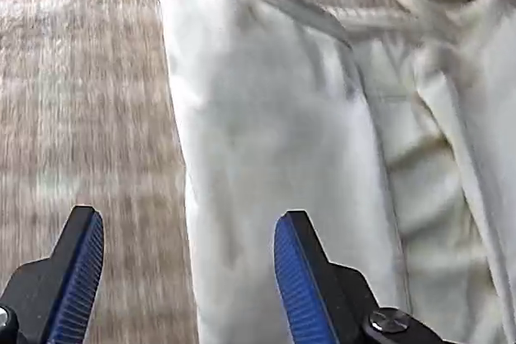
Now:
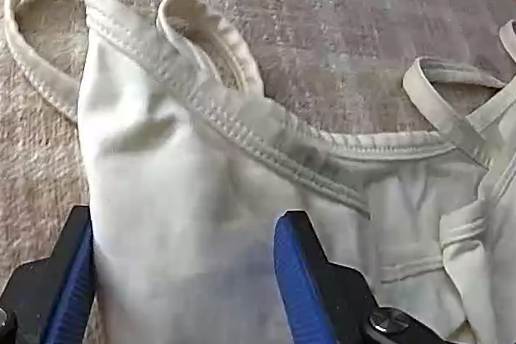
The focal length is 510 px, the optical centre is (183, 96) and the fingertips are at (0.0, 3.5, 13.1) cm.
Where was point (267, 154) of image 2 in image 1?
out of view
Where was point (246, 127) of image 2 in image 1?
out of view
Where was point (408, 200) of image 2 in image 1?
[390, 54]
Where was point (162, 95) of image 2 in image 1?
out of view
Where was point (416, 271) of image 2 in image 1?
[397, 98]
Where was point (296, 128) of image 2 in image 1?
out of view
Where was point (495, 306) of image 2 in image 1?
[471, 131]
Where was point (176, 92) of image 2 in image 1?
out of view
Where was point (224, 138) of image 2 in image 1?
out of view
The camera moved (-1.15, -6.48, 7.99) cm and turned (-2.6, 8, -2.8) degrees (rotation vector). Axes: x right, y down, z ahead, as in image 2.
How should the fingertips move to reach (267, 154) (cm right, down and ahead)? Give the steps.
Match in image 1: out of view, so can't triangulate
Estimated depth ≈ 14.3 cm
Right of the camera = (x - centre x) × depth / focal length = (267 - 183) × 14.3 / 510 = 2.4 cm
Down from the camera = (y - centre y) × depth / focal length = (154 - 96) × 14.3 / 510 = 1.6 cm
Offset = (right, down, depth) - fingertips = (2.4, 1.6, 14.3) - (0.0, 3.5, 13.1) = (2.4, -1.9, 1.2) cm
Between the fingers? no
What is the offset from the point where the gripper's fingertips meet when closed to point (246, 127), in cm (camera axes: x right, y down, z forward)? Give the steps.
Match in image 1: out of view, so can't triangulate
Estimated depth ≈ 14.2 cm
Right of the camera = (x - centre x) × depth / focal length = (246 - 183) × 14.2 / 510 = 1.8 cm
Down from the camera = (y - centre y) × depth / focal length = (127 - 96) × 14.2 / 510 = 0.9 cm
Offset = (right, down, depth) - fingertips = (1.8, 0.9, 14.2) - (0.0, 3.5, 13.1) = (1.8, -2.6, 1.1) cm
Between the fingers? no
